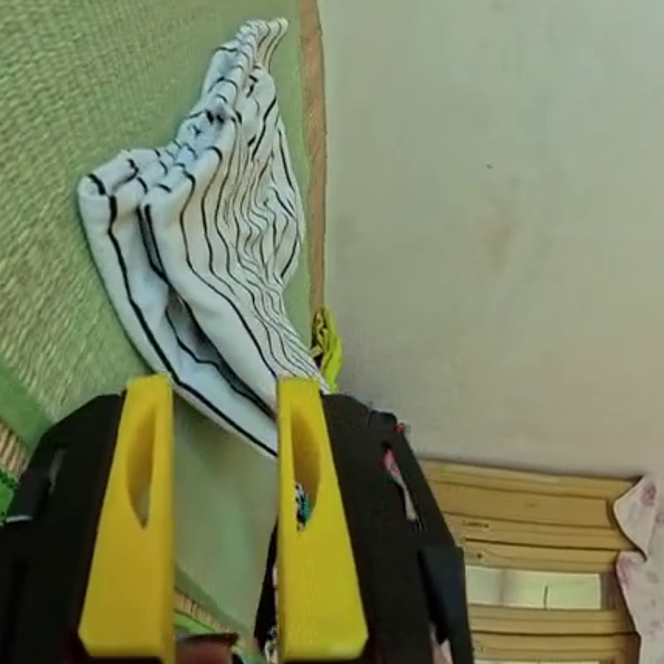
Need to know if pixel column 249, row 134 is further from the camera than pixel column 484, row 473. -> nope
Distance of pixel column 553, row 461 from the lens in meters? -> ~2.45 m
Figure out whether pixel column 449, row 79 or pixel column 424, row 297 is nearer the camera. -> pixel column 449, row 79
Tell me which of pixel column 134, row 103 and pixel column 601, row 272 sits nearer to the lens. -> pixel column 134, row 103
